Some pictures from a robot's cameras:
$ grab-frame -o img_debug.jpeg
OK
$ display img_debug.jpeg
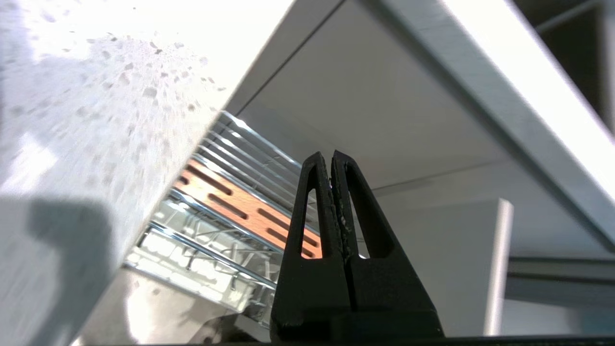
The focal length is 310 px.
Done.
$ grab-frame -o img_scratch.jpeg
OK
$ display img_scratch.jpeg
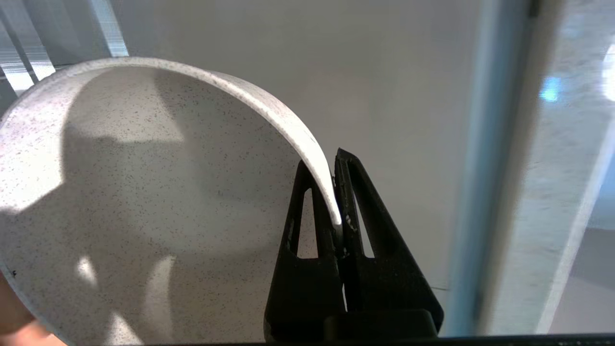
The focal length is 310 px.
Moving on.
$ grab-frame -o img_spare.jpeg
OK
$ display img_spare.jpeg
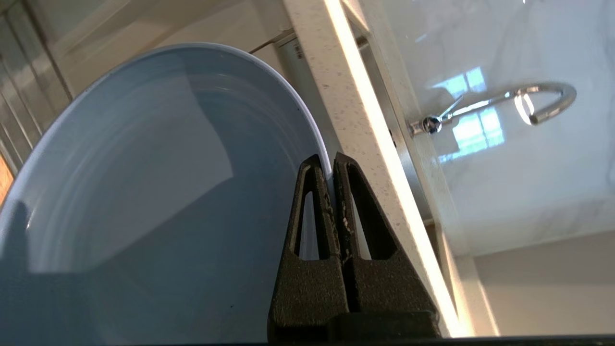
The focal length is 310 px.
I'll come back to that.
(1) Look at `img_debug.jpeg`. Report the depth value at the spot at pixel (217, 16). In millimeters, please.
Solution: Around 166 millimetres.
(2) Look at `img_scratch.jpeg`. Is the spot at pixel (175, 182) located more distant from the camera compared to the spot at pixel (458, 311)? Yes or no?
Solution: No.
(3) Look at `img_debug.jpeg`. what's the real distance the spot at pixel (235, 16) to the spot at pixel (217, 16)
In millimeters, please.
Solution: Around 10 millimetres.
